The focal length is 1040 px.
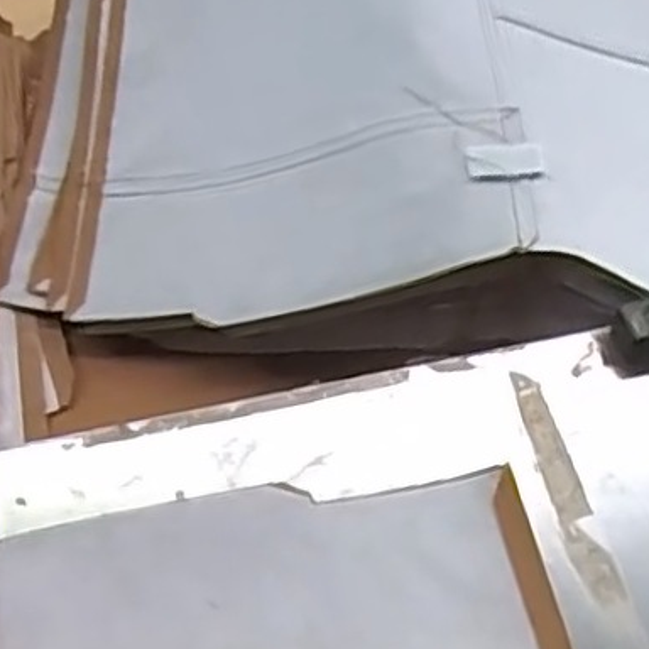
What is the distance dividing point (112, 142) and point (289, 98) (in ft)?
0.306

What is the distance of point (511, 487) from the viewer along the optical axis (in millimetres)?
319

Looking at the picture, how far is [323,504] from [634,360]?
4.51 inches

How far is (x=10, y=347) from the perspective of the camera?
477 mm

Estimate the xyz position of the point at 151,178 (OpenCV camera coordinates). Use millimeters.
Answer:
(-86, -72, 517)

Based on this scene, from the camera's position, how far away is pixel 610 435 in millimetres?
334

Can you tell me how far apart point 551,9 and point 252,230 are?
216 mm

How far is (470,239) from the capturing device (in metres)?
0.426

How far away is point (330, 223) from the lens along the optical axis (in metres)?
0.463

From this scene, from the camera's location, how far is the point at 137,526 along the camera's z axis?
0.311 m

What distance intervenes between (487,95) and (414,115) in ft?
0.113

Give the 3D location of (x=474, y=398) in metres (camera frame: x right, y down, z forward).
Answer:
(0.048, 0.024, 0.336)

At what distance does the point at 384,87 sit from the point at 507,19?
91 millimetres

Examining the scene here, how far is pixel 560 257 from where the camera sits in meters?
0.423

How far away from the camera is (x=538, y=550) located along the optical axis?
12.20 inches

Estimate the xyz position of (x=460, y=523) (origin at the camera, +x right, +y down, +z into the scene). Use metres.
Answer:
(0.041, 0.060, 0.315)

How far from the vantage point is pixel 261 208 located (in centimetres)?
48.6

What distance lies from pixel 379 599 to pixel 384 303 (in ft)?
0.554
